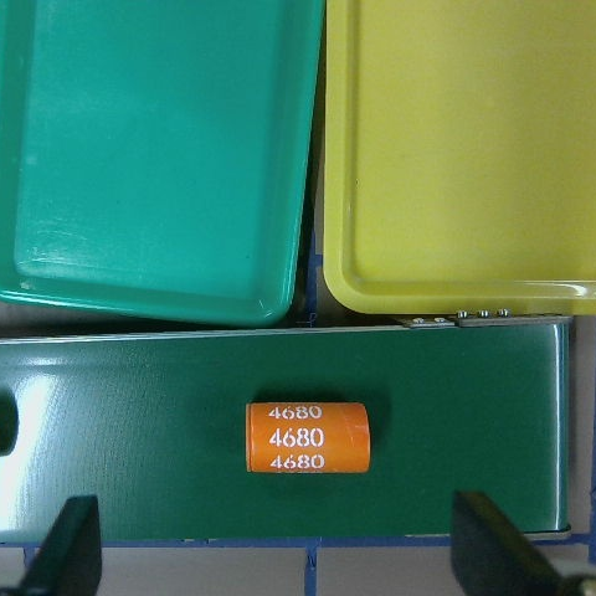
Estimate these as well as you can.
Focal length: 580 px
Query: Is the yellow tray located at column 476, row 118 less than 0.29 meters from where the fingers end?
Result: no
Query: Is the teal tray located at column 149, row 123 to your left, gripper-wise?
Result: yes
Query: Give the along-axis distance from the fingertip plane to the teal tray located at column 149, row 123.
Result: Around 327 millimeters to go.
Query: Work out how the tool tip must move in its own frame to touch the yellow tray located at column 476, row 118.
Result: Shift 183 millimeters to the right, 166 millimeters up and 318 millimeters forward.
